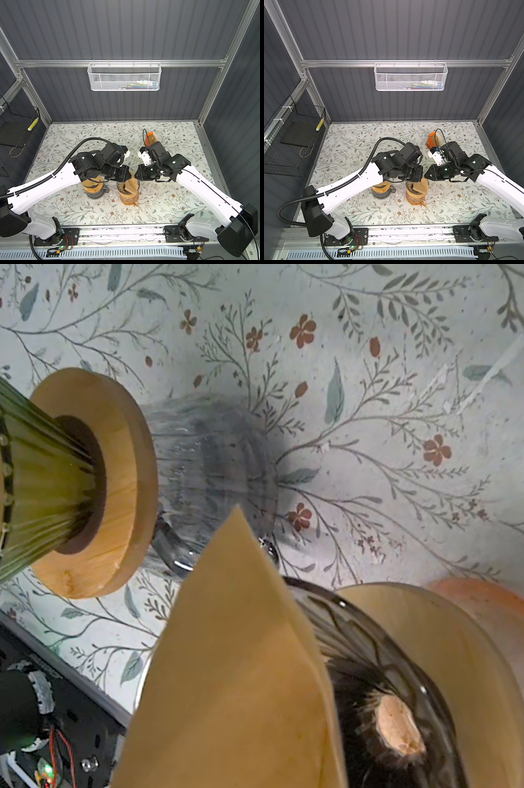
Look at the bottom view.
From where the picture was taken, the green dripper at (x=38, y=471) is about 231mm away.
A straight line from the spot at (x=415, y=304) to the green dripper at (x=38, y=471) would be 188mm long.
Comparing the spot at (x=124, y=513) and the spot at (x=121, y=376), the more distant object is the spot at (x=121, y=376).
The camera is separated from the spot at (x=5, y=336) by 533mm.
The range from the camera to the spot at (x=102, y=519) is 266mm.
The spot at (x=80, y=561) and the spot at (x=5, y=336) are 330mm apart.
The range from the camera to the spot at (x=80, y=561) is 276mm.
